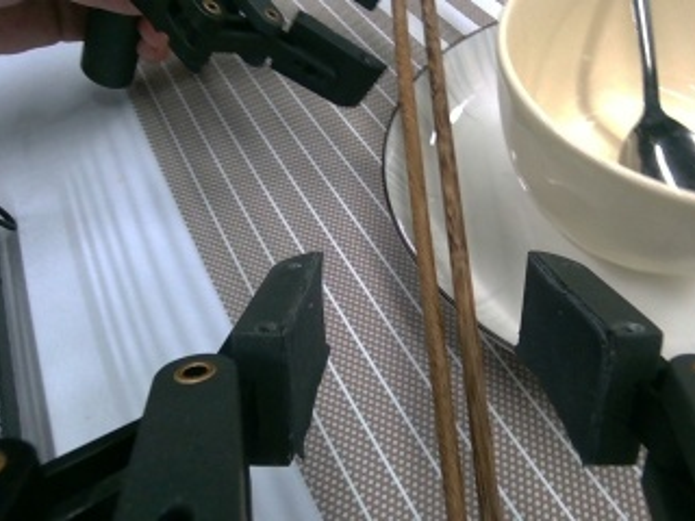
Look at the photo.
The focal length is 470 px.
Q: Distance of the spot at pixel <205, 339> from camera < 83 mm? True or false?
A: false
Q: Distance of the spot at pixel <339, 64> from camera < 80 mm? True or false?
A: false
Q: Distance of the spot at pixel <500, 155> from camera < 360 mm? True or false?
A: true
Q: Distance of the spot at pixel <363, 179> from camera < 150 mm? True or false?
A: false
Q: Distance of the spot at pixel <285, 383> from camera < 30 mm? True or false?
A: false
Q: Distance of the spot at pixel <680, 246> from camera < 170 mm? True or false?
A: true
